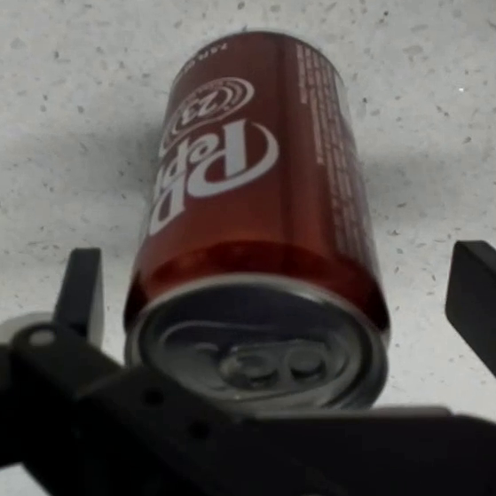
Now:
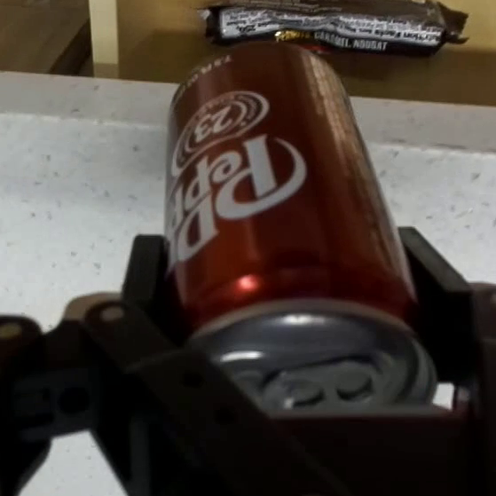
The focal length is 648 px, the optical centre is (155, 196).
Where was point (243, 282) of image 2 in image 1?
moved
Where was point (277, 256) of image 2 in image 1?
moved
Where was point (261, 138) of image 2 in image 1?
moved
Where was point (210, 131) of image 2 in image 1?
moved
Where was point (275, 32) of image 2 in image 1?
out of view
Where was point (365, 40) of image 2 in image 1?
out of view
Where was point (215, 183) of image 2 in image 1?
moved
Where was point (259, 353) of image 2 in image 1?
moved
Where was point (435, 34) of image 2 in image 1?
out of view
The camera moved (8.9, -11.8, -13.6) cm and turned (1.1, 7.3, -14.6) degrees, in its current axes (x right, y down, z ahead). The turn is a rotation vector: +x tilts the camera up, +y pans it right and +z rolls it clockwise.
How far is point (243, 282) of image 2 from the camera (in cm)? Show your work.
Same point in image 1: it moved, so can't triangulate
Depth ≈ 12.6 cm
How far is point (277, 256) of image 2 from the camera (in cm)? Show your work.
Same point in image 1: it moved, so can't triangulate
Depth ≈ 12.8 cm
